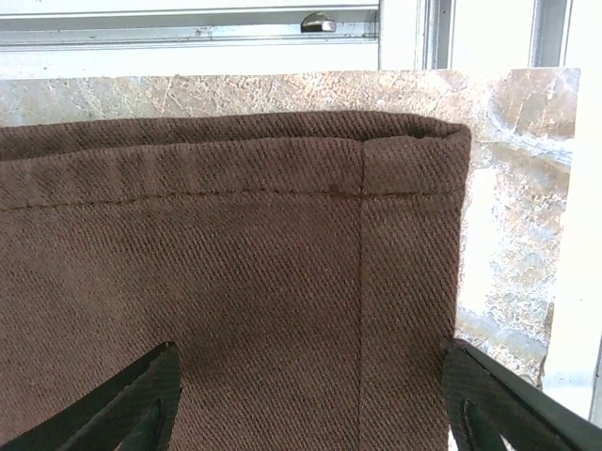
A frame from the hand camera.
> What's the approach distance from the fingertips to the brown cloth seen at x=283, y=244?
About 0.010 m.
> Where is the brown cloth left-right relative to the gripper fingers, and how far?
0.007 m to the left.
